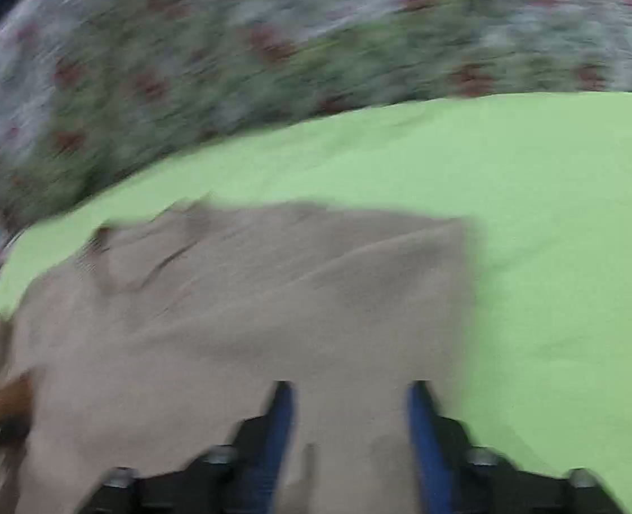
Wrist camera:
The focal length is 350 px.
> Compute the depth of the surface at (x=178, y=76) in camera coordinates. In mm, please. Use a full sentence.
The surface at (x=178, y=76) sits 314 mm from the camera.
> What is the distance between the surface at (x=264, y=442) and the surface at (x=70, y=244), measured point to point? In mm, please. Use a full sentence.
The distance from the surface at (x=264, y=442) to the surface at (x=70, y=244) is 414 mm.
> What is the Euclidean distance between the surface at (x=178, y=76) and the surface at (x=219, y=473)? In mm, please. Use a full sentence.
From the surface at (x=178, y=76) to the surface at (x=219, y=473) it is 367 mm.
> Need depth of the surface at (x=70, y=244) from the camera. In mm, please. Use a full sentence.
The surface at (x=70, y=244) appears at a camera distance of 361 mm.
